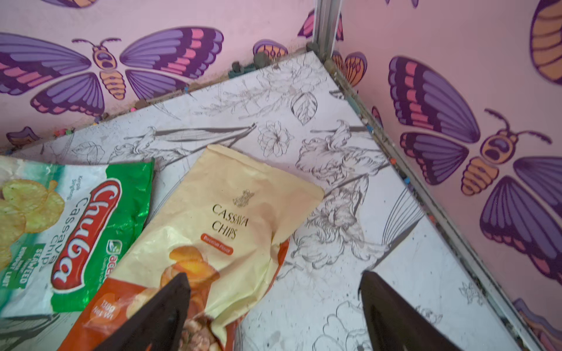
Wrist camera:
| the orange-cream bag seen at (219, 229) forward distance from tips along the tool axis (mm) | 125 |
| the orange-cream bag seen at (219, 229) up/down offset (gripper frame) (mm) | down by 80 |
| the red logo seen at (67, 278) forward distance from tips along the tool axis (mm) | 92 |
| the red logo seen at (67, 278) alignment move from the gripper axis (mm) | left by 249; down by 122 |
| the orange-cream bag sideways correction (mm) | left by 71 |
